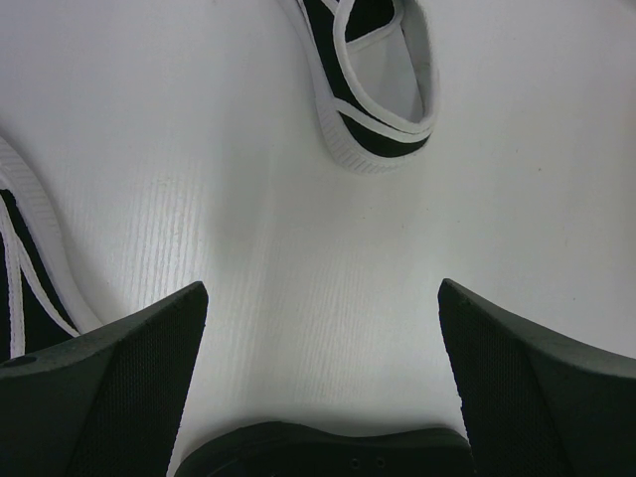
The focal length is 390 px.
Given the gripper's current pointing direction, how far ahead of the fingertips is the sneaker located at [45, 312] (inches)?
1.1
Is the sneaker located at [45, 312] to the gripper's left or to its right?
left
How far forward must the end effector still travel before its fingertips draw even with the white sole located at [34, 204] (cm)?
9.4
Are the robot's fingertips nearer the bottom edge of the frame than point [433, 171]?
yes
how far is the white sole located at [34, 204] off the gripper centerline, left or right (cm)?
18.3 to the left
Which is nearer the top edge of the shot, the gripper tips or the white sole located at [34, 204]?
the white sole located at [34, 204]
